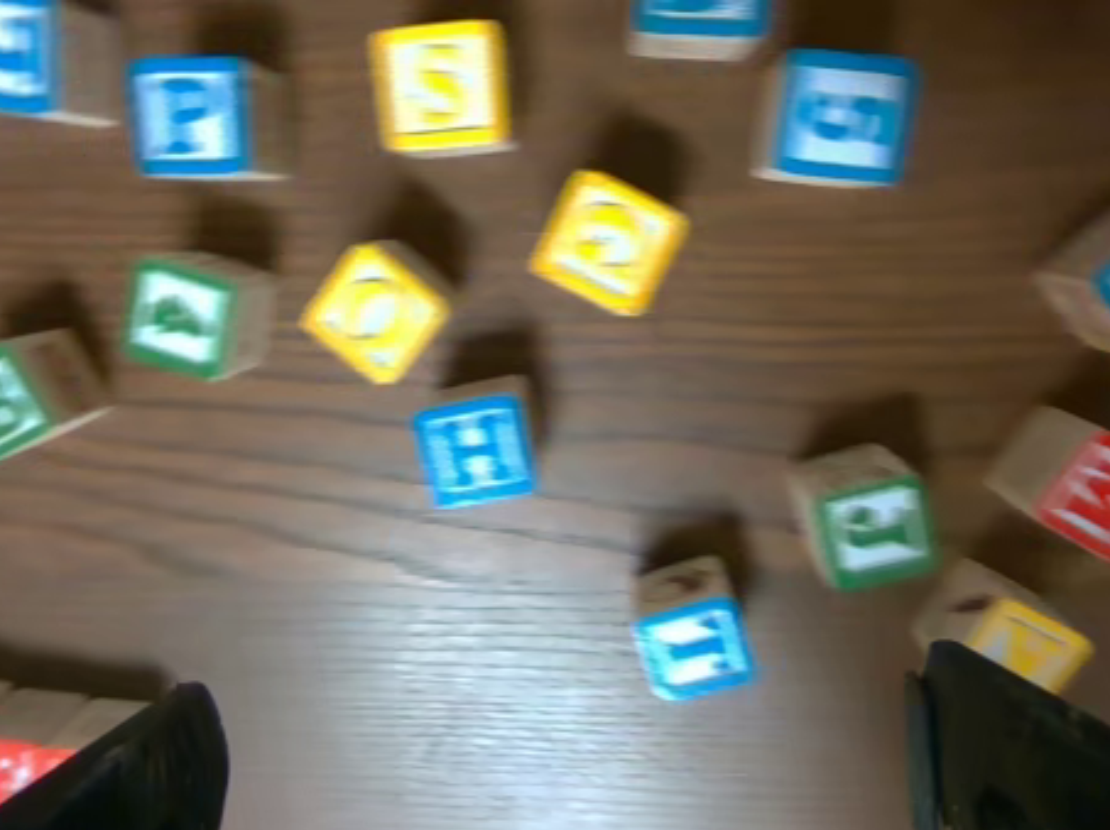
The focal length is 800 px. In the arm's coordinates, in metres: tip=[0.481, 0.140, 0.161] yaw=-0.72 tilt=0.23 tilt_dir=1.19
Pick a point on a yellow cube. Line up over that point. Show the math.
Yellow cube: at (373, 317)
Going straight down, the gripper lands at: (586, 435)
Offset right in the picture ≈ -0.059 m
Offset up in the picture ≈ 0.039 m
Picture right, in the arm's axes = (cos(yaw), sin(yaw)) = (cos(-0.72), sin(-0.72)) = (0.752, -0.659)
Picture up, in the arm's axes = (-sin(yaw), cos(yaw)) = (0.659, 0.752)
Move = offset right × picture right + offset up × picture up = -0.059 × (0.752, -0.659) + 0.039 × (0.659, 0.752) = (-0.019, 0.068) m
Goal = tip + move = (0.481, 0.140) + (-0.019, 0.068) = (0.462, 0.208) m
Length of the move = √((-0.019)² + 0.068²) = 0.071 m
Lined up to begin with (within 0.02 m)? 0.071 ≥ 0.02, so no
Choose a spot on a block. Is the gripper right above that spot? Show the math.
Block: at (613, 233)
Going straight down, the gripper lands at: (586, 435)
Offset right in the picture ≈ 0.007 m
Offset up in the picture ≈ 0.062 m
Picture right, in the arm's axes = (cos(yaw), sin(yaw)) = (cos(-0.72), sin(-0.72)) = (0.752, -0.659)
Picture up, in the arm's axes = (-sin(yaw), cos(yaw)) = (0.659, 0.752)
Move = offset right × picture right + offset up × picture up = 0.007 × (0.752, -0.659) + 0.062 × (0.659, 0.752) = (0.046, 0.042) m
Goal = tip + move = (0.481, 0.140) + (0.046, 0.042) = (0.527, 0.182) m
Length of the move = √(0.046² + 0.042²) = 0.062 m
Lined up (within 0.02 m)? 0.062 ≥ 0.02, so no
